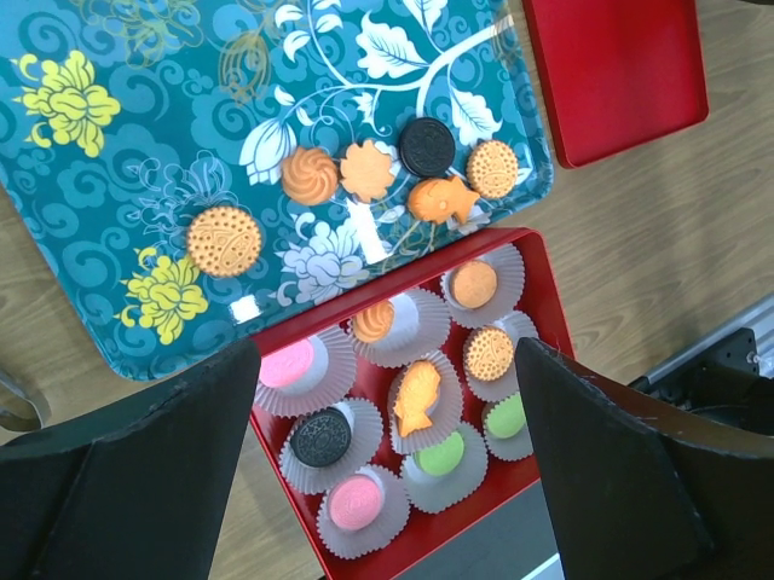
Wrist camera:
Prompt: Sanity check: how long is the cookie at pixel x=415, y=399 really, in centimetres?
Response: Approx. 6.4 centimetres

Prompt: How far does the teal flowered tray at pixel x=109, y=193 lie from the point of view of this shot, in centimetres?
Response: Approx. 30.0 centimetres

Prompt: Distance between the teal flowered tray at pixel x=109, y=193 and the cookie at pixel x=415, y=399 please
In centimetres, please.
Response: Approx. 26.4 centimetres

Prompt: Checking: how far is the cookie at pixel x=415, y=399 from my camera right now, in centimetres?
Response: Approx. 38.4 centimetres

